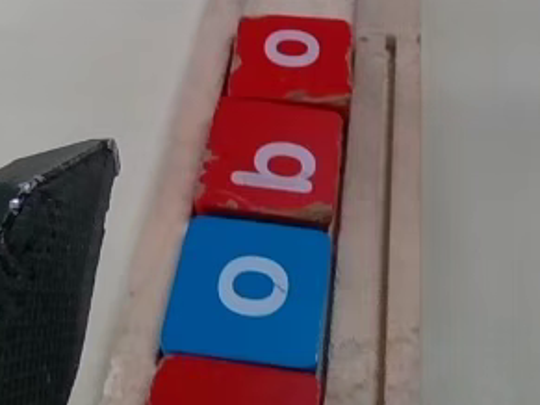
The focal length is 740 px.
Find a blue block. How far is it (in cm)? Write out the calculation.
Position in the image: (249, 298)
Edges: (174, 283), (327, 301)
Size in pixels = sqrt((327 - 174)^2 + (301 - 283)^2) = 154 px
Actual size ≈ 3.1 cm
Depth = focal length * actual size / size in pixels = 740 * 3.1 / 154 = 14.9 cm
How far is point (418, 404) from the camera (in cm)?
14.1
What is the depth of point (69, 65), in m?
0.201
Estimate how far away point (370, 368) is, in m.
0.145
